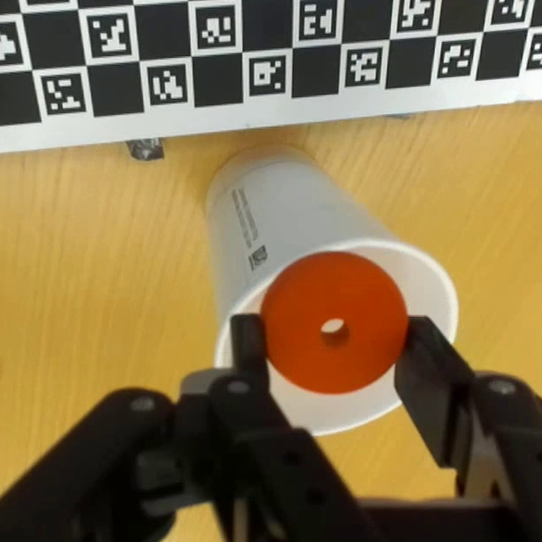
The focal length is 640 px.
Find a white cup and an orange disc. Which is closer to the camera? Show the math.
White cup: at (266, 212), depth ≈ 23.5 cm
Orange disc: at (334, 283), depth ≈ 16.6 cm
Comparison: 16.6 < 23.5
Closer: orange disc
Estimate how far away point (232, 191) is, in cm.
27.1
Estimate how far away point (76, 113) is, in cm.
25.0
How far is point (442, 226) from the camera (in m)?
0.341
